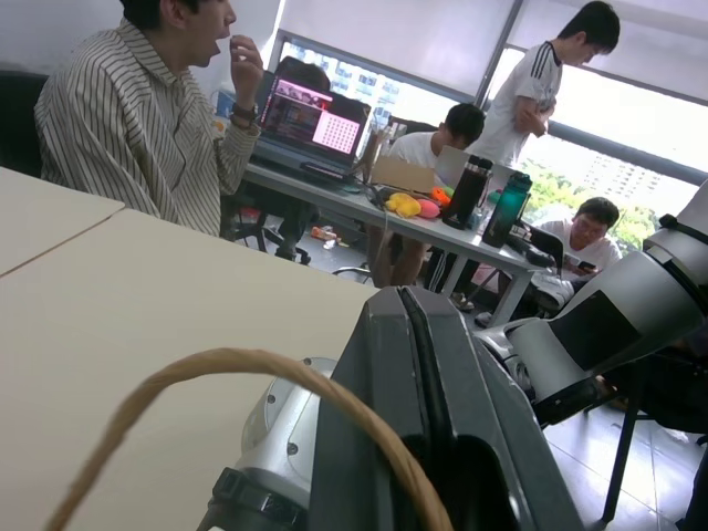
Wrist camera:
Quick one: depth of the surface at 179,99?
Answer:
97.7 cm
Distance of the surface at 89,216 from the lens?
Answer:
59.4 cm
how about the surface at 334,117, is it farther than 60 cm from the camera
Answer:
yes
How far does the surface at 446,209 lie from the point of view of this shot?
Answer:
132.7 cm
